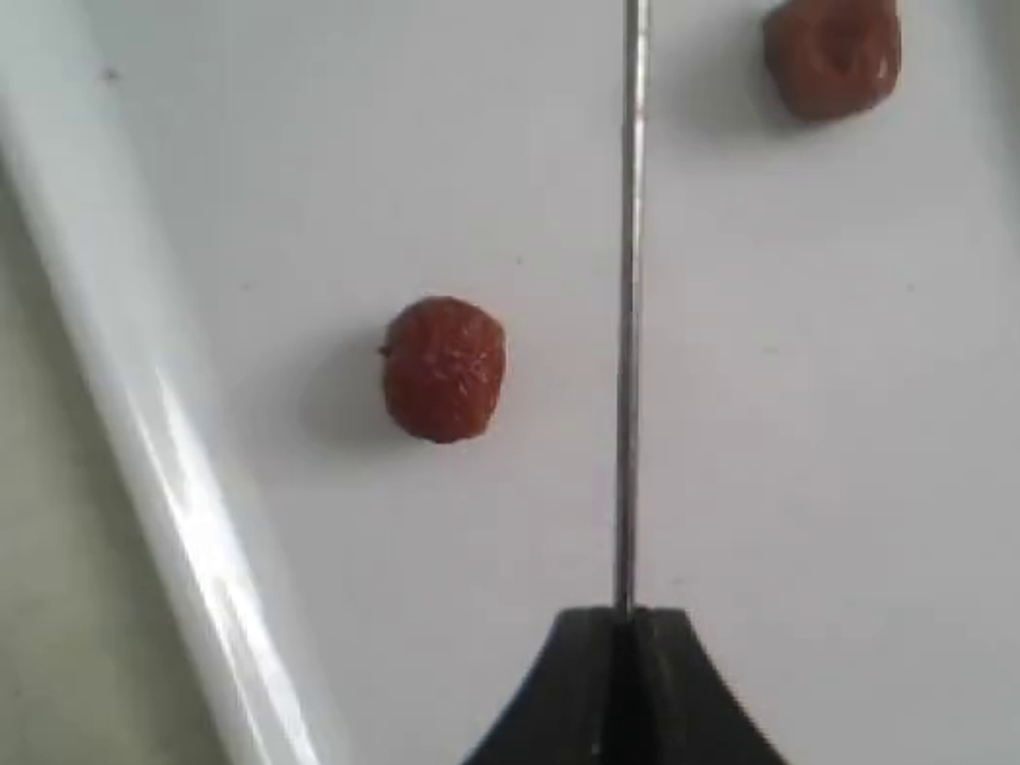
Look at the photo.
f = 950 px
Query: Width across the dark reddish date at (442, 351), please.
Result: 0.021 metres
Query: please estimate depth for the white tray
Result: 0.187 metres
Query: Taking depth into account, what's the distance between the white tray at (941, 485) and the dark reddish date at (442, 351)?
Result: 0.099 metres
